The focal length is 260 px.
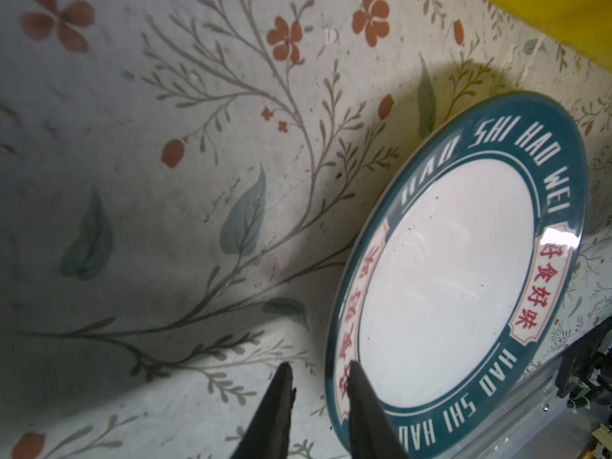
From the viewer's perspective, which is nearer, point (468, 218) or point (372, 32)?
point (372, 32)

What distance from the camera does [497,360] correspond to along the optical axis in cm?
18.5

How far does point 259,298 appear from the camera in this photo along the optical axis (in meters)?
0.107

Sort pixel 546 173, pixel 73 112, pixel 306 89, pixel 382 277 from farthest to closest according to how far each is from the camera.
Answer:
1. pixel 546 173
2. pixel 382 277
3. pixel 306 89
4. pixel 73 112

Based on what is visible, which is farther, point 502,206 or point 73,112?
point 502,206

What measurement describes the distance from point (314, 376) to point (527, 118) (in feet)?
0.510

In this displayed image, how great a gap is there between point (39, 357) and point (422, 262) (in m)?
0.152

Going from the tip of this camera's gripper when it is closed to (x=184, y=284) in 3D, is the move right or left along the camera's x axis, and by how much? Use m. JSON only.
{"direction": "left", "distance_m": 0.047}

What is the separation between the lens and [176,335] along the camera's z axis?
97mm

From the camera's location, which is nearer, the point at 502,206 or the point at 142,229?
the point at 142,229

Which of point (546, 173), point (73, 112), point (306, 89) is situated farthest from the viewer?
point (546, 173)

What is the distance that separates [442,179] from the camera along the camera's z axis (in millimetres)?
121

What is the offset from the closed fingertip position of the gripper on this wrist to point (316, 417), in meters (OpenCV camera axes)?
(0.002, 0.045, 0.046)

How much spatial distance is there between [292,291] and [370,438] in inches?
2.36

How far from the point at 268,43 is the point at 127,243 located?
74 mm

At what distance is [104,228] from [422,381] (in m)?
0.180

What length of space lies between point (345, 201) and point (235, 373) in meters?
0.084

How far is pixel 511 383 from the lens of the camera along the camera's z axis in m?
0.183

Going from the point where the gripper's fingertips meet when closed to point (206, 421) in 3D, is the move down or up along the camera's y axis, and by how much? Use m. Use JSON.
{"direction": "down", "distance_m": 0.026}

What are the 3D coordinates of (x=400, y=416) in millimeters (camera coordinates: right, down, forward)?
(57, 105, 153)

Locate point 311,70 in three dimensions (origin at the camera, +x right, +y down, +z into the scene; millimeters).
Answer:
(2, -53, 92)

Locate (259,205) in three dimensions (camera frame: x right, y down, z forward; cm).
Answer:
(-1.7, -0.8, 9.7)

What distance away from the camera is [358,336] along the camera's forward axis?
123 millimetres

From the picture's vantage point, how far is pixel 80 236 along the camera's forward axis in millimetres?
78

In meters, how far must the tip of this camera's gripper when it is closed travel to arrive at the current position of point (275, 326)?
0.028

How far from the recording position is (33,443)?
0.288ft

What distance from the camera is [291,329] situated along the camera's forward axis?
11.8 centimetres
